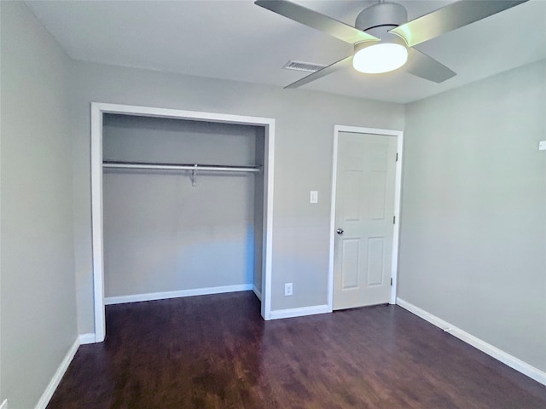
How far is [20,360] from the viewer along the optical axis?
164 cm

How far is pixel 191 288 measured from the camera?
380cm

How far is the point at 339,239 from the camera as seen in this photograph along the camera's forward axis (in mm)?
3404

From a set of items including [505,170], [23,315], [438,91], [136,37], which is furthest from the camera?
[438,91]

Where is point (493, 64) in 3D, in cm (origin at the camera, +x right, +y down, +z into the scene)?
(170, -108, 235)

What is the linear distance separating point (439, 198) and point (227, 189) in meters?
2.39

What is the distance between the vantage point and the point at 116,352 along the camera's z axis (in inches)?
99.7

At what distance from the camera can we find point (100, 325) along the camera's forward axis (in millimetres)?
2664

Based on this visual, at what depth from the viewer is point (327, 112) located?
10.5ft

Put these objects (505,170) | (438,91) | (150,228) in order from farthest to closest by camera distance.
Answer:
(150,228), (438,91), (505,170)

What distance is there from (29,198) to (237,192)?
2341mm

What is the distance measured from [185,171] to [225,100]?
1.15 meters

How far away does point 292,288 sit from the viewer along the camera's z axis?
325cm

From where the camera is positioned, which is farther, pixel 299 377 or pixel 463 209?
pixel 463 209

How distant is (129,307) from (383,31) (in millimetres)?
3522

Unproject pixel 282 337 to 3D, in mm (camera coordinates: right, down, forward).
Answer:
(91, 1243, 2842)

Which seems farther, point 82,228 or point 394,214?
point 394,214

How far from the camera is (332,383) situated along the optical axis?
222 centimetres

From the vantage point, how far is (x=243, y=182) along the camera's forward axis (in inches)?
153

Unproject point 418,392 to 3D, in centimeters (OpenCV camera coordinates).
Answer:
(102, 132, 214)

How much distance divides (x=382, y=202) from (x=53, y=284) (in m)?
3.19

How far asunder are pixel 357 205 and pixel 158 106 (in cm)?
228
